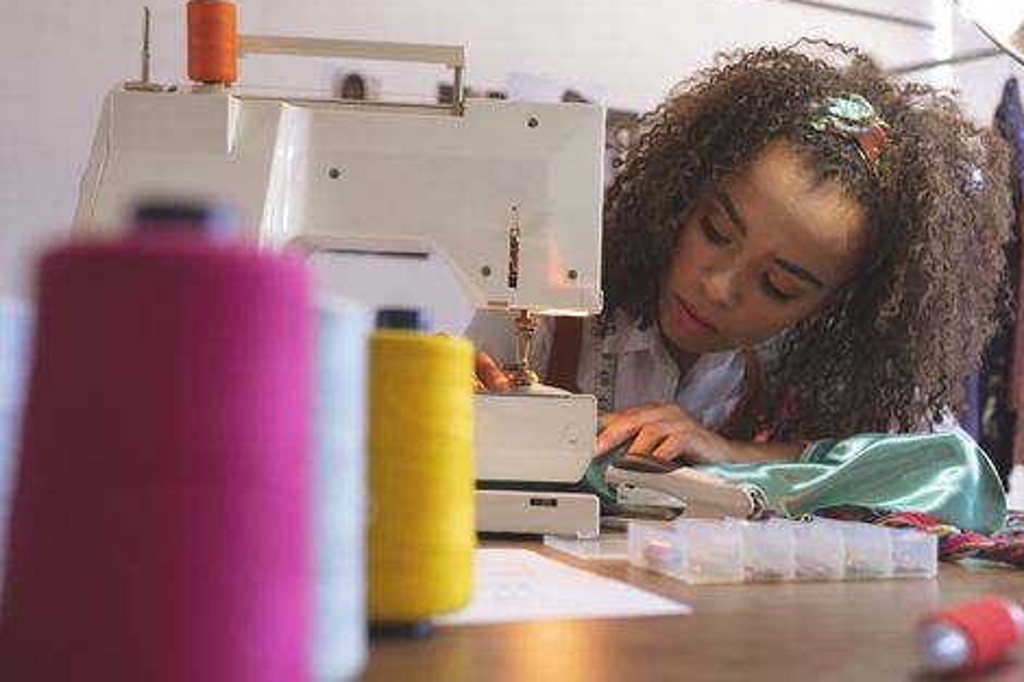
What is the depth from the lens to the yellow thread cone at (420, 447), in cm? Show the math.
Edge pixels: (418, 311), (418, 623)
Physical size across the view ≈ 12.5 cm
Apparent size = 623 - 311 = 312 px
Focal length ≈ 1230 px
Distance = focal length × physical size / apparent size = 1230 × 12.5 / 312 = 49.3 cm
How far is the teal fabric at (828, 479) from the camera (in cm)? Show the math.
Edge pixels: (686, 469), (1006, 495)
Physical size across the view ≈ 25.7 cm
Apparent size = √((1006 - 686)² + (495 - 469)²) = 321 px
Distance = focal length × physical size / apparent size = 1230 × 25.7 / 321 = 98.5 cm
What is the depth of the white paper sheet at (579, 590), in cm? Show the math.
Edge pixels: (437, 621), (690, 610)
Physical size across the view ≈ 13.0 cm
Apparent size = √((690 - 437)² + (621 - 610)²) = 253 px
Distance = focal length × physical size / apparent size = 1230 × 13.0 / 253 = 63.2 cm
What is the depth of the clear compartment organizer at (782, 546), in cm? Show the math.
Edge pixels: (627, 550), (938, 550)
Physical size across the view ≈ 18.7 cm
Apparent size = 938 - 627 = 311 px
Distance = focal length × physical size / apparent size = 1230 × 18.7 / 311 = 74.0 cm
